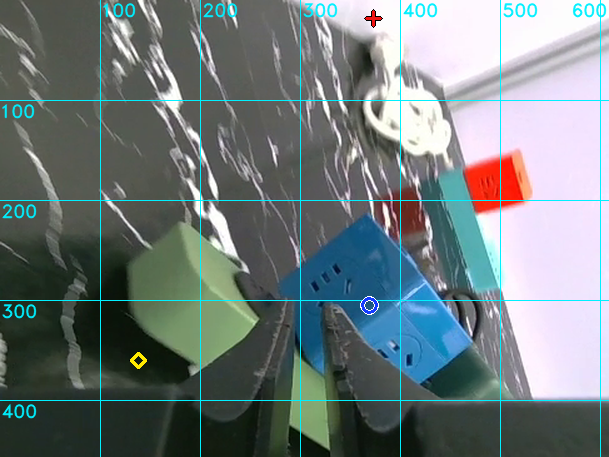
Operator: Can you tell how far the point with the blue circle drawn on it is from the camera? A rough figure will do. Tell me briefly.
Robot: Approximately 0.20 metres.
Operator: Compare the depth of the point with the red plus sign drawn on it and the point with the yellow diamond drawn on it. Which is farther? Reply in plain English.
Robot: Looks like the point with the red plus sign drawn on it.
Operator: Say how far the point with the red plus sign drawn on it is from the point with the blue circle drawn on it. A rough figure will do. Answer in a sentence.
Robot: That's roughly 0.37 metres.
